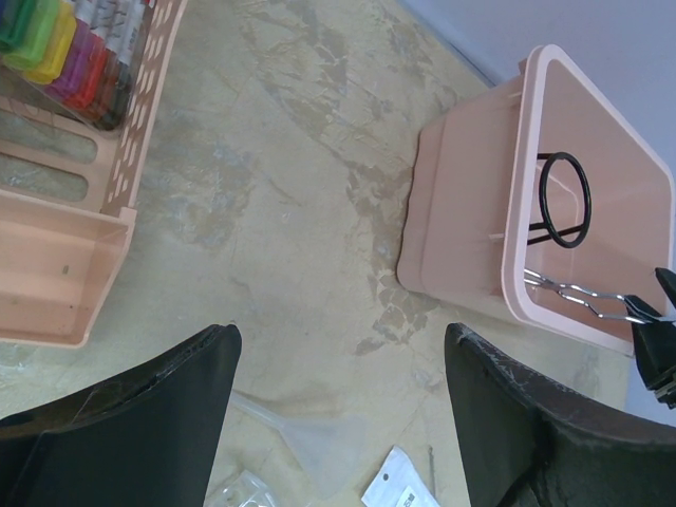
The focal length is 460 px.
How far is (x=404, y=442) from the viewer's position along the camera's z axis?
1.381 feet

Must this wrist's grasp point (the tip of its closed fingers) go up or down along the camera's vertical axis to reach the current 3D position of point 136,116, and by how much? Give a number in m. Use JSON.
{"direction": "up", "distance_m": 0.101}

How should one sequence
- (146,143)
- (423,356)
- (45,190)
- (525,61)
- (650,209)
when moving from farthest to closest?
1. (650,209)
2. (423,356)
3. (525,61)
4. (45,190)
5. (146,143)

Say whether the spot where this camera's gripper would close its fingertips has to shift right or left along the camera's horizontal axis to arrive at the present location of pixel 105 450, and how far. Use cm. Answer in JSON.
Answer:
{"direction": "left", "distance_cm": 3.7}

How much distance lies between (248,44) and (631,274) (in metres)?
0.45

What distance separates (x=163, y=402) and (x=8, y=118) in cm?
24.4

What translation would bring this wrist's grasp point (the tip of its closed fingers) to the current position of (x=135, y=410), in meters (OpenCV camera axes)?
(-0.037, 0.002, -0.065)

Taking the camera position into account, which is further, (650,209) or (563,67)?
(650,209)

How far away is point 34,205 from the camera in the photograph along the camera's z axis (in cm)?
19.5

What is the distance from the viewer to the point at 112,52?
0.861 ft

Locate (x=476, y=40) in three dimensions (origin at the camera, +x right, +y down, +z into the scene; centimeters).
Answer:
(15.5, -23.6, 49.6)

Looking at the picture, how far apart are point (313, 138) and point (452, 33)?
0.760 feet

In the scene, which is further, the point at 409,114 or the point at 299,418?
the point at 409,114

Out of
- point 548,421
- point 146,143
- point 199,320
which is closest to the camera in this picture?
point 548,421

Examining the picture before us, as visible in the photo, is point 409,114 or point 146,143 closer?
point 146,143

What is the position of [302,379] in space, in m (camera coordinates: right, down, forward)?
(-0.028, 0.100, 0.362)

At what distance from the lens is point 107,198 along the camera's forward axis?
273 mm

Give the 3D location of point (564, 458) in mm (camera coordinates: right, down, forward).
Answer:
(32, 29, 61)

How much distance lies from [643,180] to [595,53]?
14.8cm

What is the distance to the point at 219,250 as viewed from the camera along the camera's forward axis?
0.33 m

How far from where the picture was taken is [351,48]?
0.41 meters

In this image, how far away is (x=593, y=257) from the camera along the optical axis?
0.52 meters

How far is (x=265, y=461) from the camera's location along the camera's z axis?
33.9cm

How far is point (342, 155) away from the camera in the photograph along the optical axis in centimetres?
39.6

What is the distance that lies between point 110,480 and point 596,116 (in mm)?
454

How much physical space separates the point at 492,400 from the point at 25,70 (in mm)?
249

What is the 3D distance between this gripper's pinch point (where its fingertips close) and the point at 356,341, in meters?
0.25
